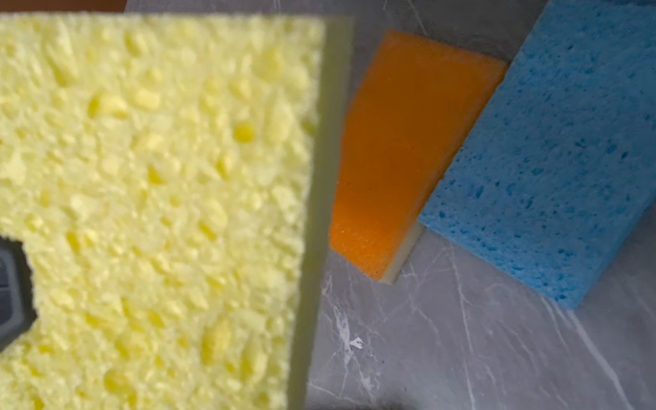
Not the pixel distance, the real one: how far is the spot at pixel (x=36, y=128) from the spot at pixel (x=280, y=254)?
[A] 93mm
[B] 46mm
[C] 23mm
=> [B] 46mm
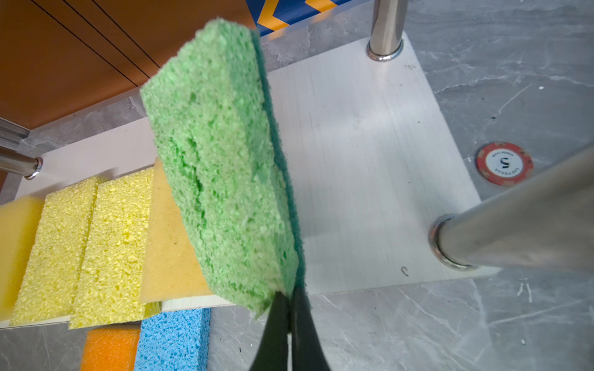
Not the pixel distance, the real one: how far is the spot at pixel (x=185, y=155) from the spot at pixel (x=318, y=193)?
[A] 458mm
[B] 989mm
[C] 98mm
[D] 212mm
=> [C] 98mm
